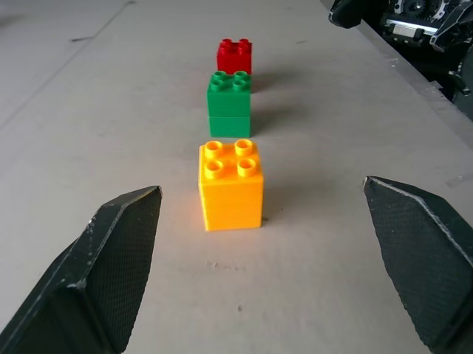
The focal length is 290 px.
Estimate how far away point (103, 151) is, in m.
0.213
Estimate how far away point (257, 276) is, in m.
0.140
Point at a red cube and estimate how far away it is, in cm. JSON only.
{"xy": [233, 54], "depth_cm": 24.7}
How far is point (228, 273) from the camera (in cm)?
14.2
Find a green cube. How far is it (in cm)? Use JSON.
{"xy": [229, 91], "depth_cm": 20.2}
